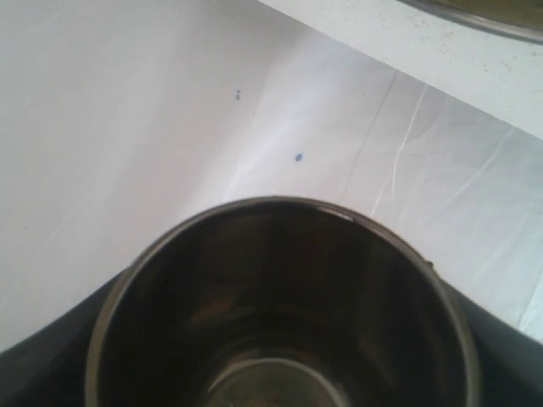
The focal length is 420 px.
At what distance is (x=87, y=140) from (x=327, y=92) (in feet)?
1.01

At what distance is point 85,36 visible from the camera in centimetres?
47.9

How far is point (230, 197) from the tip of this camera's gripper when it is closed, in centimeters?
43.2

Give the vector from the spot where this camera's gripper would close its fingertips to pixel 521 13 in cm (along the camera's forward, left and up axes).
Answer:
(4.0, -9.3, 9.7)

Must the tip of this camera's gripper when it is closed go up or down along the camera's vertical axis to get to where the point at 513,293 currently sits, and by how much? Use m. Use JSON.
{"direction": "down", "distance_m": 0.144}

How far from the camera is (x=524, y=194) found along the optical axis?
2.158 ft

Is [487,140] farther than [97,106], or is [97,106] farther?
[487,140]

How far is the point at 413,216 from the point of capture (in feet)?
2.04

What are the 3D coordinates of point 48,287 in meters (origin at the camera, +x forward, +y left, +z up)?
(0.512, 0.269, -0.124)

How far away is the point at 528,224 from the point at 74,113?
0.68 m

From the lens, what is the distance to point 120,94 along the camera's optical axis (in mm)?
497

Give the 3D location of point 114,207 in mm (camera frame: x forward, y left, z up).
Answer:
(516, 192, -27)

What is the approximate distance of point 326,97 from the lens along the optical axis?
557 millimetres

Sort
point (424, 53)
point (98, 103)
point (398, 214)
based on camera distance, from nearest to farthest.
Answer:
point (424, 53)
point (98, 103)
point (398, 214)

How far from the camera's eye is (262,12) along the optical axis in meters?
0.52

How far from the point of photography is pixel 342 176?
0.58 metres

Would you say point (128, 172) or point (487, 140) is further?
point (487, 140)

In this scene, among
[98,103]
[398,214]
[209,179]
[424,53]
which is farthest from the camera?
[398,214]

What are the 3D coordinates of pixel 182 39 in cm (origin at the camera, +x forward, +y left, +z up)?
(50.3, 10.5, 17.5)

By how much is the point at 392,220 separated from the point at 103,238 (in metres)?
0.40

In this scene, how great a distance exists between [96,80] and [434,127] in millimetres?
454

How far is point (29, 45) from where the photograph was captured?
1.538ft

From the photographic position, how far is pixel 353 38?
44.9 centimetres

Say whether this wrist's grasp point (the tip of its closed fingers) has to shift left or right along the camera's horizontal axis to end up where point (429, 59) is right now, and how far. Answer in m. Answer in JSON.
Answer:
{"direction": "right", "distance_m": 0.156}

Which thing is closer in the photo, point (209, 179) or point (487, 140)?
point (209, 179)

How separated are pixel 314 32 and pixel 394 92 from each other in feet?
0.46

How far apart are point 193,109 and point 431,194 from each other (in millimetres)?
366
